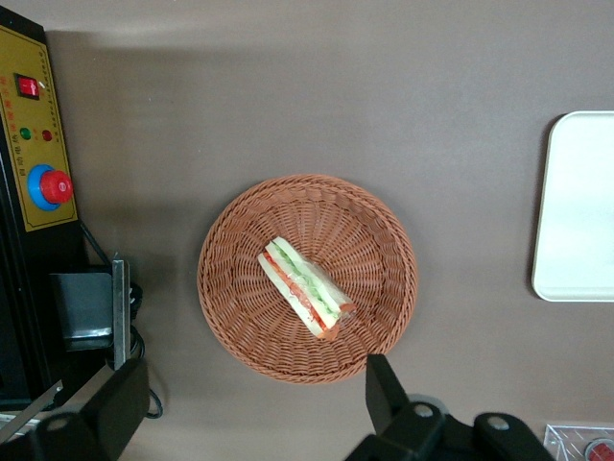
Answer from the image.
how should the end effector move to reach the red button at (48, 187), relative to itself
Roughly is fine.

31 cm left, then 6 cm up, then 31 cm forward

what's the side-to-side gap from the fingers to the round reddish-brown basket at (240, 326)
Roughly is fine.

9 cm left

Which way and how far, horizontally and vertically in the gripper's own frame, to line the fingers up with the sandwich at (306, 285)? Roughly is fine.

1 cm right, then 6 cm down

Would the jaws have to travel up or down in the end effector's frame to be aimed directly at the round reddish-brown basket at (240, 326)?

down

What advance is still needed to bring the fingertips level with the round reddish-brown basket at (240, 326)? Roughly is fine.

36 cm

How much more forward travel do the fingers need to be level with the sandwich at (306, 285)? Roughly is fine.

29 cm

